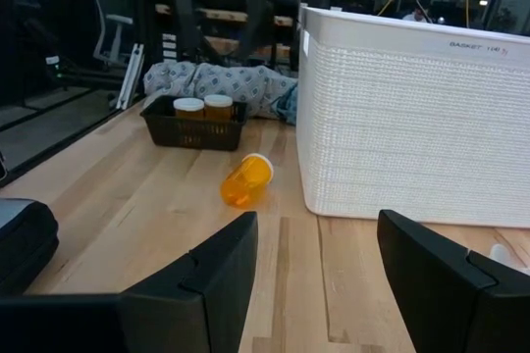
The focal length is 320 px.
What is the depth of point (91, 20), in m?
2.70
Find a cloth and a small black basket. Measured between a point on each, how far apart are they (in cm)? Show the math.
Cloth: pixel (253, 84), depth ≈ 60.7 cm
Small black basket: pixel (175, 131), depth ≈ 48.3 cm
Difference across the image ≈ 14.9 cm
Depth difference = 60.7 - 48.3 = 12.4 cm
Straight-line distance = √(difference across the image² + depth difference²) = √(14.9² + 12.4²) = 19.4 cm
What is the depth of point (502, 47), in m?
0.28
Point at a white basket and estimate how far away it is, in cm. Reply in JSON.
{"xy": [454, 119], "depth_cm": 31.7}
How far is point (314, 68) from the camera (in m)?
0.31
